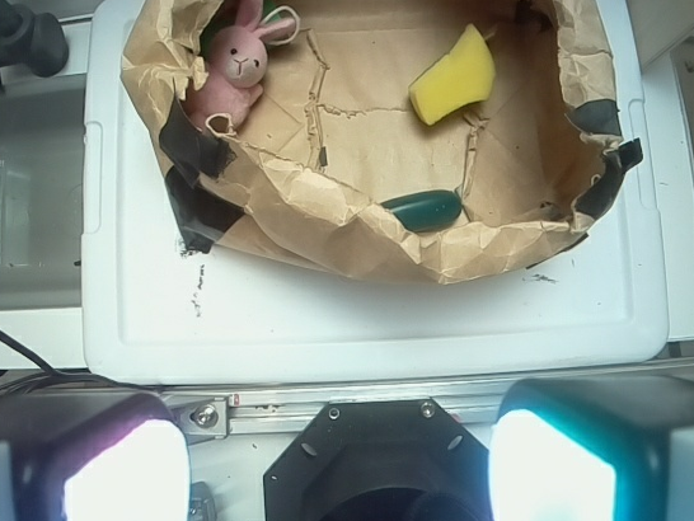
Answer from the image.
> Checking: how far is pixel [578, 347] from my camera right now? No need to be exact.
About 29 centimetres
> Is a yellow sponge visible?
Yep
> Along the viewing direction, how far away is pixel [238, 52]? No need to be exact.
About 26 centimetres
